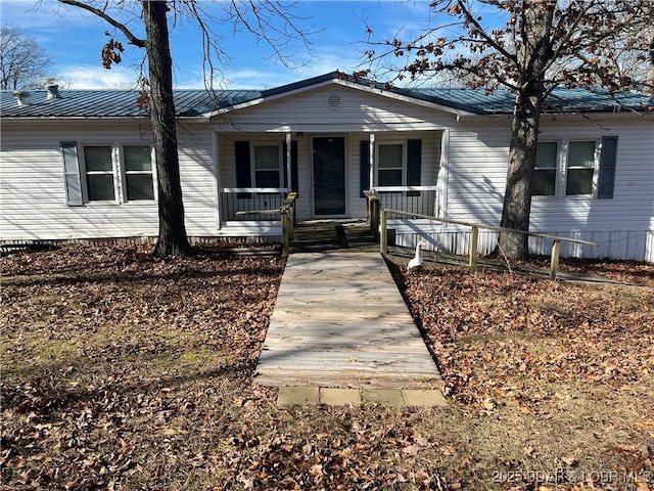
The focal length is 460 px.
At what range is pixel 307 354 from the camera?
5270mm

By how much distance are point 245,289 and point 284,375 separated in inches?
127

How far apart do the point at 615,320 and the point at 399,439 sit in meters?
4.71

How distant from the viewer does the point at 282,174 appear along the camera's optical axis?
514 inches

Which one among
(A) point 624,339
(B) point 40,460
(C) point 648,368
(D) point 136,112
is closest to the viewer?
(B) point 40,460

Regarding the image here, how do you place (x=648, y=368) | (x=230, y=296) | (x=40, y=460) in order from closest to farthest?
(x=40, y=460)
(x=648, y=368)
(x=230, y=296)

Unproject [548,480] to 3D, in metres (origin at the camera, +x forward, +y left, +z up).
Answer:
(3.25, -1.56, -1.65)

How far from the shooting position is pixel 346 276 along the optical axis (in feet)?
27.2

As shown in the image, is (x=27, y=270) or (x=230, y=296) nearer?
(x=230, y=296)

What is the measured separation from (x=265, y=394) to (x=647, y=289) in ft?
25.7

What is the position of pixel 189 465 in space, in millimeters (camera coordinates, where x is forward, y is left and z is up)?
(3381, 1009, -1617)

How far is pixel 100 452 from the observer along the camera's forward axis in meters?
3.50

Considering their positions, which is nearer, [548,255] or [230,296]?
[230,296]

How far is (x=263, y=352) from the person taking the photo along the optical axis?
5281 mm

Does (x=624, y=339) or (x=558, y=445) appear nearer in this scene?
(x=558, y=445)

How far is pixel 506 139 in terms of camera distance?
11.6 metres

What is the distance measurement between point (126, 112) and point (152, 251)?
359cm

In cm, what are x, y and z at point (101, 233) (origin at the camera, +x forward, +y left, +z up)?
(1153, 564, 29)

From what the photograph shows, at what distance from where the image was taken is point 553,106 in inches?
443

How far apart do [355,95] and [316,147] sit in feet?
7.76

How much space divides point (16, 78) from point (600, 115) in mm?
46982

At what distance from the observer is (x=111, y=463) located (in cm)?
338

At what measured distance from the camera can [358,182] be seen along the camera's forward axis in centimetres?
1327
